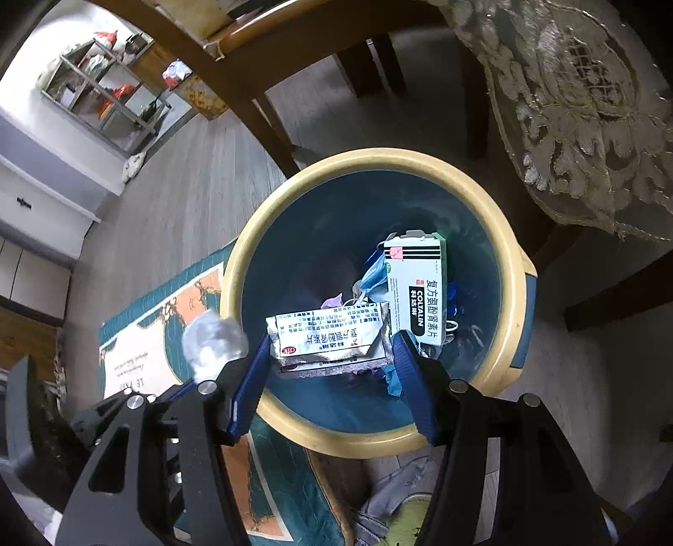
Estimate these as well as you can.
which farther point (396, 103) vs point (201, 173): point (201, 173)
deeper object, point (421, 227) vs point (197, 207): point (197, 207)
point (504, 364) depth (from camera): 13 cm
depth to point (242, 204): 68 cm
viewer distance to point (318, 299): 38 cm
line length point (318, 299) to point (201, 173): 81 cm
